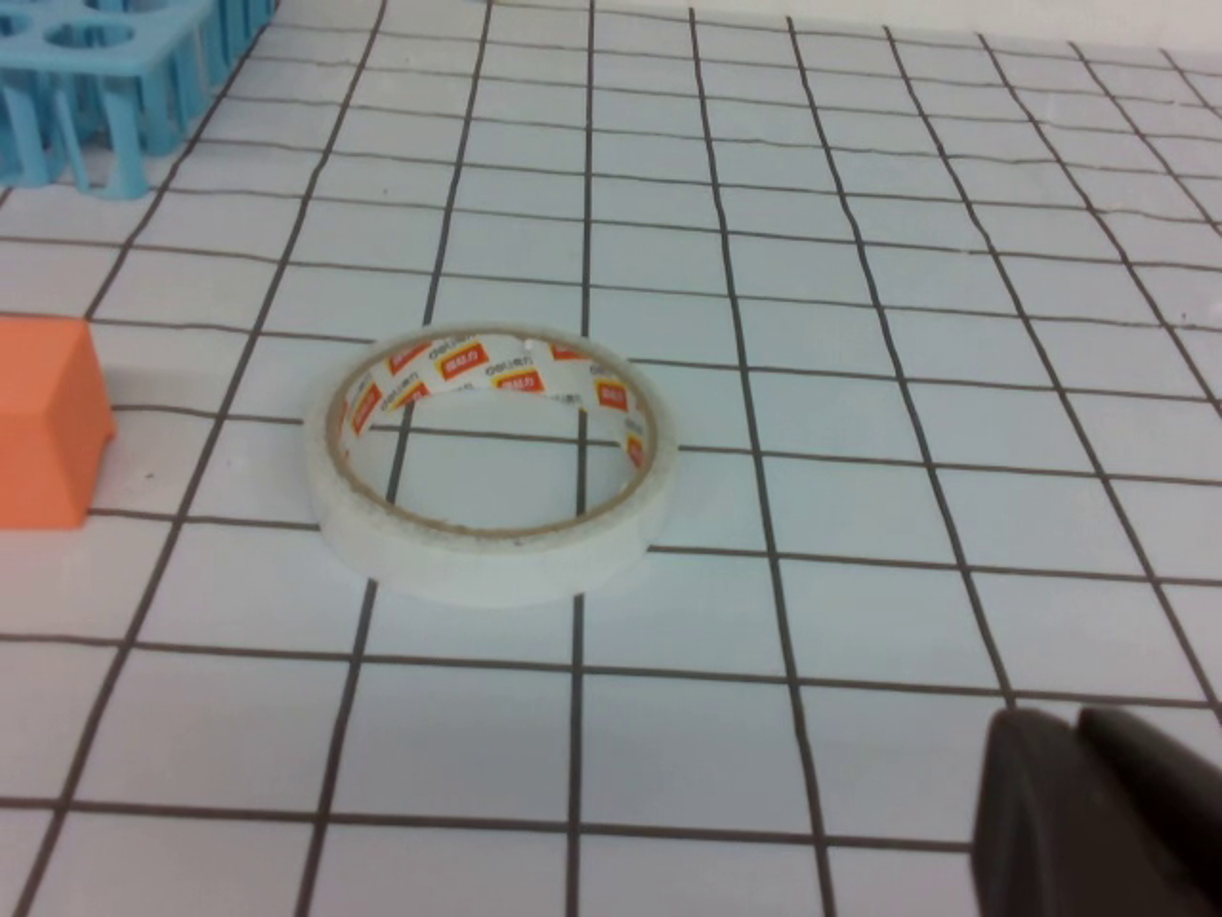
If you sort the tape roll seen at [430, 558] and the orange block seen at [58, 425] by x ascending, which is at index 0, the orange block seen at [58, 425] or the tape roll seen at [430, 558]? the orange block
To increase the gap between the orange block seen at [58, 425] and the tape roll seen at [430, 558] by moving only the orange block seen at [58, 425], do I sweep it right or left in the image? left
